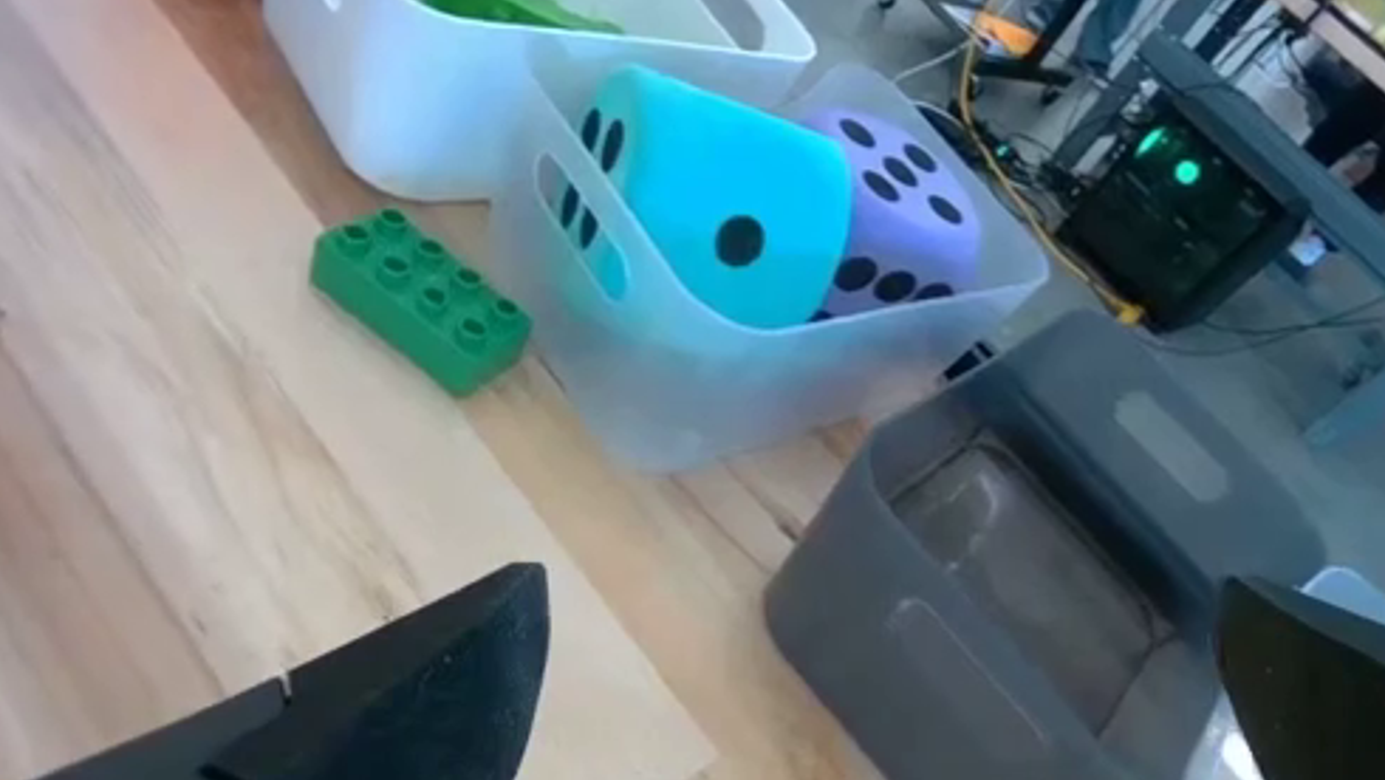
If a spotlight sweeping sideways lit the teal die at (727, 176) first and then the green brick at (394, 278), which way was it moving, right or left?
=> left
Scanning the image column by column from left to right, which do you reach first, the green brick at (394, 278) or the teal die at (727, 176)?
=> the green brick
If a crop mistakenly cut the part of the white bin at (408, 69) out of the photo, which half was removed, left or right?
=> left
